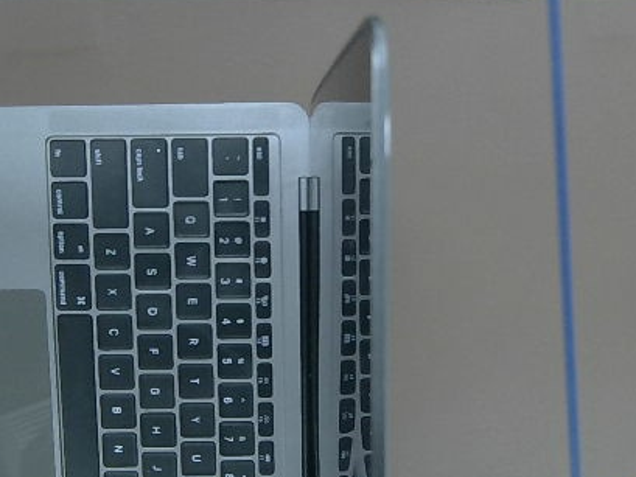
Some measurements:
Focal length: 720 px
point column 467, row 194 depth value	505 mm
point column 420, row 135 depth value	487 mm
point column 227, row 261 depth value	335 mm
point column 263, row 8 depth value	438 mm
